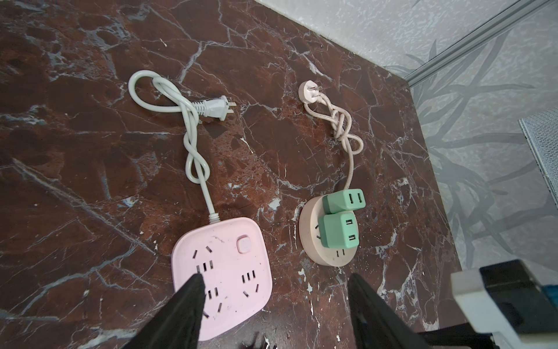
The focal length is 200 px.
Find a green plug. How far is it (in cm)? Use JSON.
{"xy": [338, 224], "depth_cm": 25.3}
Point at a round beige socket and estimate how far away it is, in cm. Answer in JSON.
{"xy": [330, 257], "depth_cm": 28.1}
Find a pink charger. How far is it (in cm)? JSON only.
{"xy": [221, 251], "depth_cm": 20.9}
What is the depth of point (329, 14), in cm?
46.3
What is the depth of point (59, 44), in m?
0.208
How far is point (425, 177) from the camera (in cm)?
55.5
